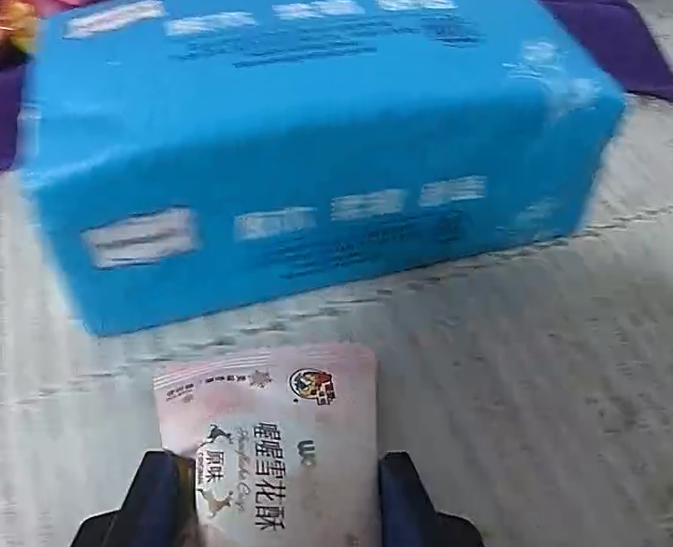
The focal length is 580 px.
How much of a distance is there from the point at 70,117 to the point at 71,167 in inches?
0.58

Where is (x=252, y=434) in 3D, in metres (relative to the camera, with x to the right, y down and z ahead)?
(-0.017, 0.032, 0.110)

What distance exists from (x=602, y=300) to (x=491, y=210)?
4.5cm

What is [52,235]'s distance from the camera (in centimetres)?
11.2

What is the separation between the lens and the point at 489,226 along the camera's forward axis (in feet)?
0.516

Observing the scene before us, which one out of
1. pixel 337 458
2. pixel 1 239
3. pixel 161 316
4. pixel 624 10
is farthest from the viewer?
pixel 624 10

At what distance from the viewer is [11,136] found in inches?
6.96

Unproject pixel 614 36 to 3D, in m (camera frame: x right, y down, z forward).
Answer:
(0.127, -0.108, 0.222)

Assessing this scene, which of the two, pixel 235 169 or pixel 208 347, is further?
pixel 208 347

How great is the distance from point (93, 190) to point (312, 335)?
0.066 metres

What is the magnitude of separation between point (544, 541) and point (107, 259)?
0.118 metres

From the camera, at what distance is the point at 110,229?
0.382 ft

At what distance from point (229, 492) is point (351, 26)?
11.0 cm

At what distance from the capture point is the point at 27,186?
104mm

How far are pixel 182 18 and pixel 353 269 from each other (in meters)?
0.081

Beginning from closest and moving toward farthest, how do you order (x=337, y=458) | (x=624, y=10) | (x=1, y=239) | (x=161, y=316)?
(x=337, y=458) < (x=161, y=316) < (x=1, y=239) < (x=624, y=10)

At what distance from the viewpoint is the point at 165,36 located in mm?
129

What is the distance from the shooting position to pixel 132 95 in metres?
0.115

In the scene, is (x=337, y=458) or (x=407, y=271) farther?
(x=407, y=271)

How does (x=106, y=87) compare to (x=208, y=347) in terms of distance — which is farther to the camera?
(x=208, y=347)

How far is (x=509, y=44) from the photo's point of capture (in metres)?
0.136

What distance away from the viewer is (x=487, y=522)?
117 millimetres

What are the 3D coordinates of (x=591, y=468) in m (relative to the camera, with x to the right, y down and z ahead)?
(0.064, 0.046, 0.125)
